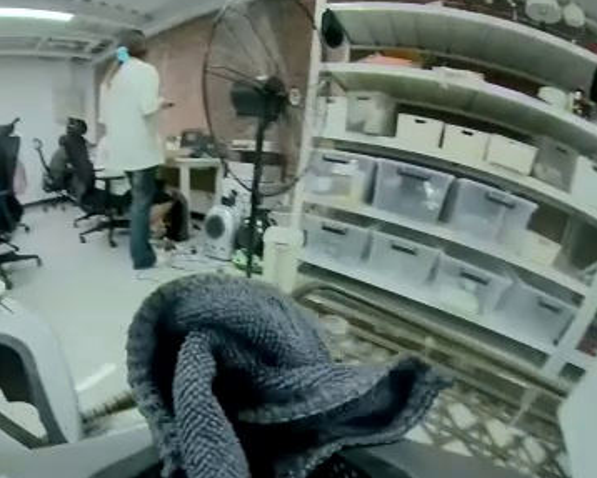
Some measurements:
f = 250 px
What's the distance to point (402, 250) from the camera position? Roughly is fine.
Looking through the camera, point (402, 250) is about 154 cm away.
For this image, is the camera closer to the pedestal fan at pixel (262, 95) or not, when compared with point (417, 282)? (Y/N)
Y
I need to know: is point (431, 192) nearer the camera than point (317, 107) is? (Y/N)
Y
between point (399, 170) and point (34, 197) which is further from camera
Of point (399, 170) and point (34, 197), the one sitting further away is point (34, 197).
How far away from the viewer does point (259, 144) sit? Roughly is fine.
The scene depth at point (259, 144) is 104 cm.
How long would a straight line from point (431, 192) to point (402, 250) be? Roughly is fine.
The actual distance between point (431, 192) and point (402, 250) is close to 38 cm.
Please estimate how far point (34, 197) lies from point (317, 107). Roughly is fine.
Between point (34, 197) and point (317, 107), the distance is 439 cm.
